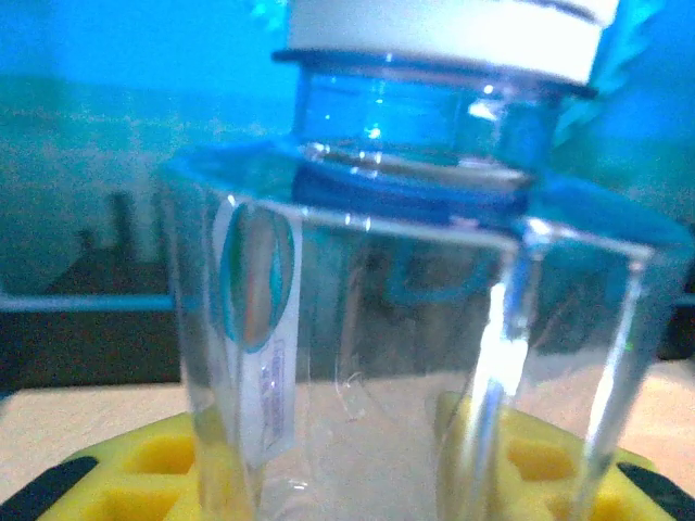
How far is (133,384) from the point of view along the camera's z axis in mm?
581

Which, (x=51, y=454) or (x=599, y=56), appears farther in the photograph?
(x=51, y=454)

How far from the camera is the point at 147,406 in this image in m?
0.557

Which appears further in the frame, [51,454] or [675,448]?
[675,448]

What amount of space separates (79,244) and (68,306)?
3.61 inches

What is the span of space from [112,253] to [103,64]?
19.8 cm

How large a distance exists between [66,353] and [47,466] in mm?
129

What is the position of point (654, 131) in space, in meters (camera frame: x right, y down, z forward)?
(0.366, -0.153, 0.498)

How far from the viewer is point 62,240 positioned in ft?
1.460

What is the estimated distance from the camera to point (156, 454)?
70 mm

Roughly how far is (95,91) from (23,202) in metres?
0.141

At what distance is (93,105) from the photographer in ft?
1.235

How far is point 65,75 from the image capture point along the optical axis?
0.360 meters

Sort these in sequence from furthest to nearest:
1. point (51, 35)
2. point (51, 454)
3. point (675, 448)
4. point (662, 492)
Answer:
point (675, 448) > point (51, 454) > point (51, 35) > point (662, 492)

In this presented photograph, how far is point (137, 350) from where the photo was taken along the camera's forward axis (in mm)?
549

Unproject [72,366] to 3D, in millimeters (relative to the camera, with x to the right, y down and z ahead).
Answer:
(-358, 139, 544)

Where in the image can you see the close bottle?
(414, 327)

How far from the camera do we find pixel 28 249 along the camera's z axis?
444mm
